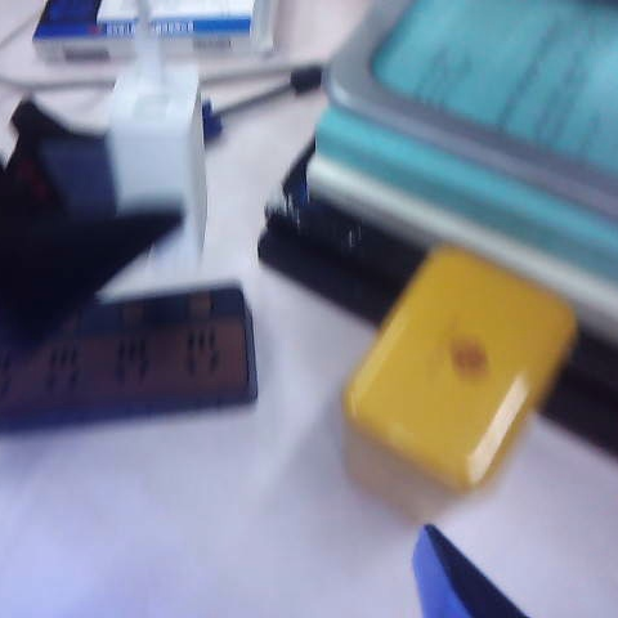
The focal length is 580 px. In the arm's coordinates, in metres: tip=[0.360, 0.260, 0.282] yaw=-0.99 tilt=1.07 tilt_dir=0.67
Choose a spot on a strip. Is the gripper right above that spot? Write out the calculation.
Strip: pixel (104, 368)
Going straight down, the gripper lands at: (302, 606)
Gap right in the picture ≈ -0.111 m
Gap up in the picture ≈ 0.121 m
Picture right, in the arm's axes = (cos(yaw), sin(yaw)) = (cos(-0.99), sin(-0.99)) = (0.549, -0.836)
Picture up, in the arm's axes = (-sin(yaw), cos(yaw)) = (0.836, 0.549)
Move = gap right · picture right + gap up · picture up = -0.111 · (0.549, -0.836) + 0.121 · (0.836, 0.549) = (0.040, 0.159) m
New position = tip + move = (0.360, 0.260) + (0.040, 0.159) = (0.400, 0.419) m
Length of the move = √(0.040² + 0.159²) = 0.164 m
Lined up (within 0.02 m)? 0.164 ≥ 0.02, so no
